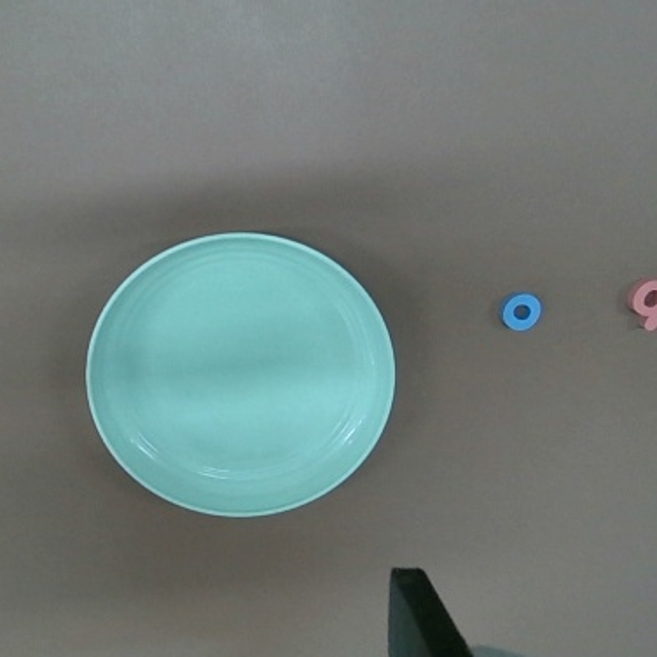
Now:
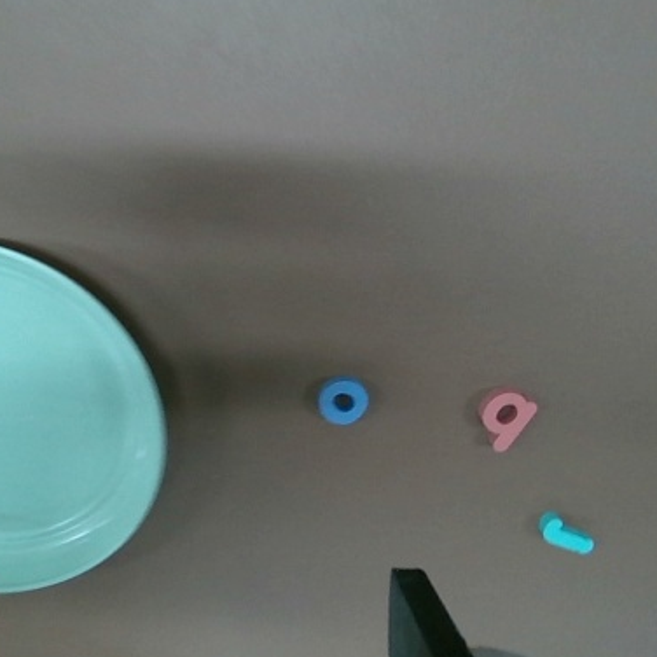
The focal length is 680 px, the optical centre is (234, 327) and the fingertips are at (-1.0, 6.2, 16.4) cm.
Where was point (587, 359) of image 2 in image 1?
out of view
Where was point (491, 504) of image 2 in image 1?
[649, 375]
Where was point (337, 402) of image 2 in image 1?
[516, 313]
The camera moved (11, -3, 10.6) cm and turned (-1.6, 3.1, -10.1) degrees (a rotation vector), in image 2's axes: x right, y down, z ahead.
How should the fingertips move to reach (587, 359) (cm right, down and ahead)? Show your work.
Match in image 1: out of view, so can't triangulate
Depth ~ 34.6 cm
Right of the camera ~ 18.2 cm
Down from the camera ~ 1.6 cm
Offset = (right, down, depth) - fingertips = (18.2, 1.6, 34.6) - (-1.0, 6.2, 16.4) = (19.2, -4.6, 18.2) cm
Between the fingers? no
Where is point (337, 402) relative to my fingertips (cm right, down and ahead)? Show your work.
Match in image 1: (516, 313)
Lens distortion: small
With the camera's turn undone = (516, 313) rotated by (1.6, -3.1, 10.1) degrees = (474, 340)
Parallax in x = 474 - 337 = 137 px
Pixels from centre = 474 - 234 = 240 px
Depth = (focal length * move right - pixels from centre * move ahead) / parallax = (680 * 11 - 240 * 10.6) / 137 = (7480 - 2544) / 137 = 4936 / 137 = 36.0 cm
Right of the camera = (x - centre x) * depth / focal length = (337 - 234) * 36.0 / 680 = 5.5 cm
Down from the camera = (y - centre y) * depth / focal length = (402 - 327) * 36.0 / 680 = 4.0 cm
Offset = (right, down, depth) - fingertips = (5.5, 4.0, 36.0) - (-1.0, 6.2, 16.4) = (6.5, -2.2, 19.6) cm
Between the fingers? no
